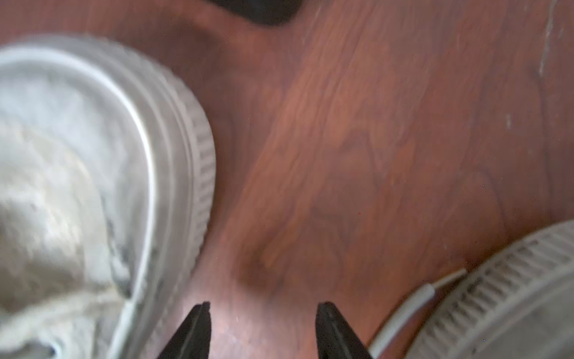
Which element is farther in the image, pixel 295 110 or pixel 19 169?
pixel 295 110

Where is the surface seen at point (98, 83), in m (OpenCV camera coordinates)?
(-0.046, -0.022, 0.057)

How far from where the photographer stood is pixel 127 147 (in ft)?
0.193

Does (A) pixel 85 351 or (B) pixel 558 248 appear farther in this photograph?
(B) pixel 558 248

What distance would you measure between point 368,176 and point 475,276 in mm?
62

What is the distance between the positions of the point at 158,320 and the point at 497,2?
191 millimetres

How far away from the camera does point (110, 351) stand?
6.5 cm

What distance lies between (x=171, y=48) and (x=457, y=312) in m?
0.164

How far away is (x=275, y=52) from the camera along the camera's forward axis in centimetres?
11.3

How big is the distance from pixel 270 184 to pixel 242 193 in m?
0.013

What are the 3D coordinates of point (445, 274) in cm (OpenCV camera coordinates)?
(7.7, 4.3, 12.9)

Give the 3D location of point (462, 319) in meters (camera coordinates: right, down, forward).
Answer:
(0.071, 0.053, 0.109)

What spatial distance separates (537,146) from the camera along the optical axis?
0.436ft

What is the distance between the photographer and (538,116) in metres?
0.132

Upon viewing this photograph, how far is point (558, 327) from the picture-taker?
0.088 metres

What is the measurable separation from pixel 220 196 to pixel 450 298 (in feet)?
0.375

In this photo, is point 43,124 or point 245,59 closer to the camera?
point 43,124

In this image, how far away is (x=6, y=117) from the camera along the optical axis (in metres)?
0.056

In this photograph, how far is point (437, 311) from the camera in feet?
0.405

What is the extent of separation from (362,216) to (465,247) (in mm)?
53

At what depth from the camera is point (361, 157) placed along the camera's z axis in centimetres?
12.1
